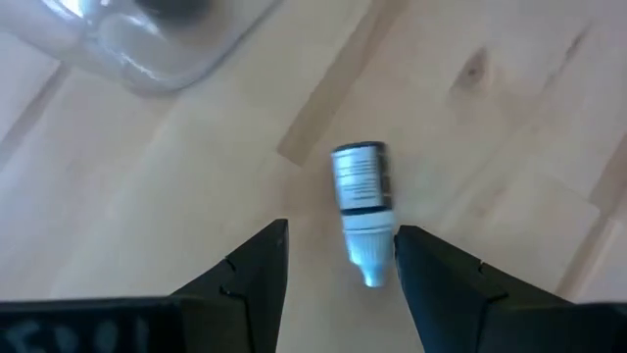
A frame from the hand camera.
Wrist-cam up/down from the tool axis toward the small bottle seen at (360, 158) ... Up
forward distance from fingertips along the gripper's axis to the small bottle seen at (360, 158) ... 8 mm
